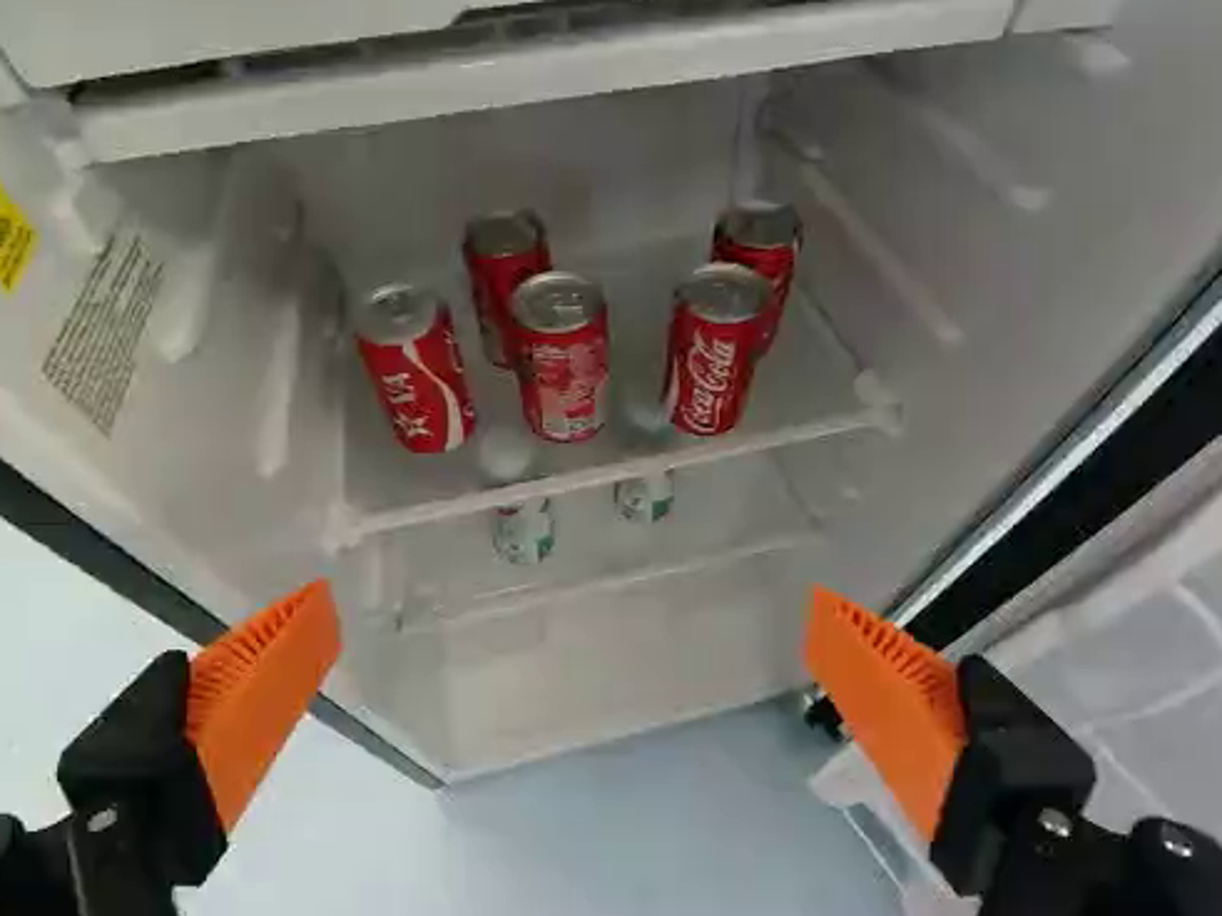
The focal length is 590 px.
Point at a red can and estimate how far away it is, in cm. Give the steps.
Location: (401, 319)
Opposite edges: (393, 285), (435, 452)
Size in pixels = √((435 − 393)² + (452 − 285)²) = 172 px
Physical size ≈ 10.7 cm
Distance from the camera = focal length × physical size / size in pixels = 590 × 10.7 / 172 = 36.7 cm
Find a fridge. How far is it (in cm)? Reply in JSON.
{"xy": [115, 113], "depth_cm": 18.0}
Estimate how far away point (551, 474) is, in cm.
40.7
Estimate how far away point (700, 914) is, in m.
0.563
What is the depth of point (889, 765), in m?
0.138
